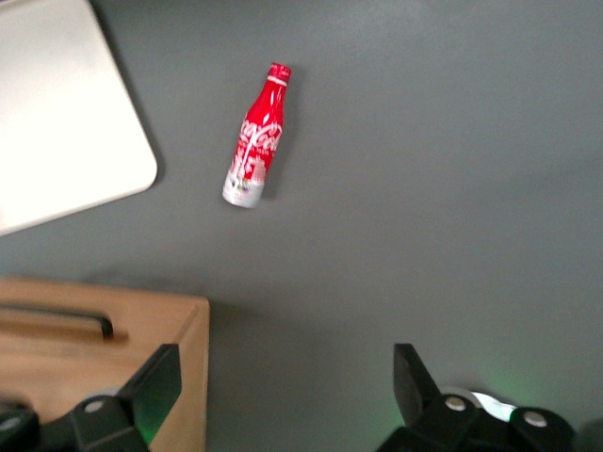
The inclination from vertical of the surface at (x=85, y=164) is 90°.
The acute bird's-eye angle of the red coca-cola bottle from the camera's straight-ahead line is 19°.
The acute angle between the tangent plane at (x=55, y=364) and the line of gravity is 2°.
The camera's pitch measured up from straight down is 17°.
